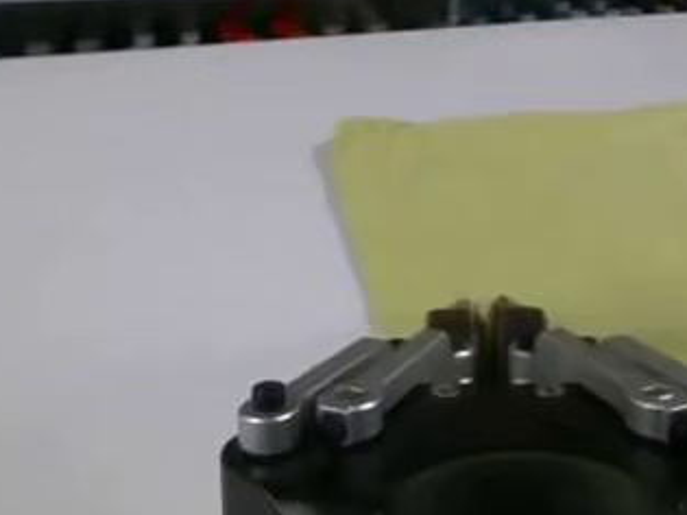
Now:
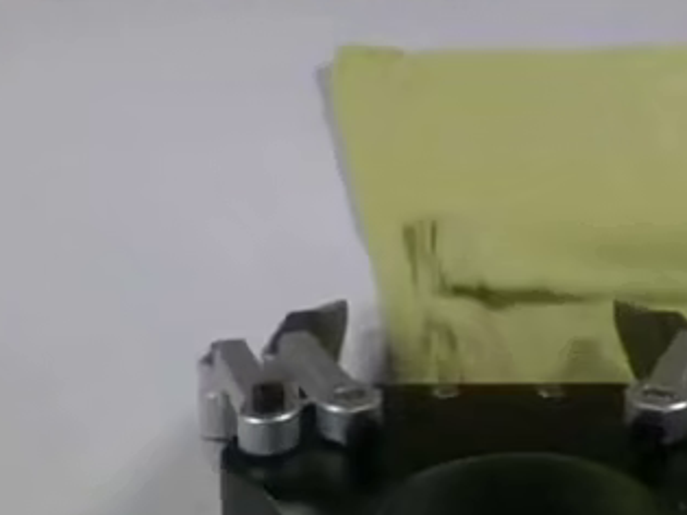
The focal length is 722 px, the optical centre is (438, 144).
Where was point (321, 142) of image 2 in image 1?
[330, 234]
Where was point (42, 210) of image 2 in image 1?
[14, 338]
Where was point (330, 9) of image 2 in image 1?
[326, 75]
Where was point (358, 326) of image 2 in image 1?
hidden
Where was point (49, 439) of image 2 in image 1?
out of view
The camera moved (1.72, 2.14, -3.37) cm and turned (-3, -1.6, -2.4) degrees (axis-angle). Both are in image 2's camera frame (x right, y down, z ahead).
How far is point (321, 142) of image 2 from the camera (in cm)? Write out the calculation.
Match in image 1: (330, 234)
Lens distortion: small
With the camera's turn undone = (330, 234) rotated by (3, 1.6, 2.4) degrees = (348, 191)
Disparity in y = 191 - 142 = 49 px
Pixels from centre = 191 - 144 = 47 px
Depth = (focal length * move down - pixels from centre * move ahead) / disparity = (722 * 2.14 - 47 * (-3.37)) / 49 = (1545.08 - (-158.39)) / 49 = 1703.47 / 49 = 34.8 cm
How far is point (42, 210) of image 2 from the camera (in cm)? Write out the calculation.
Match in image 1: (14, 338)
Lens distortion: small
With the camera's turn undone = (14, 338) rotated by (3, 1.6, 2.4) degrees = (39, 278)
Disparity in y = 278 - 210 = 68 px
Pixels from centre = 278 - 144 = 134 px
Depth = (focal length * move down - pixels from centre * move ahead) / disparity = (722 * 2.14 - 134 * (-3.37)) / 68 = (1545.08 - (-451.58)) / 68 = 1996.66 / 68 = 29.4 cm
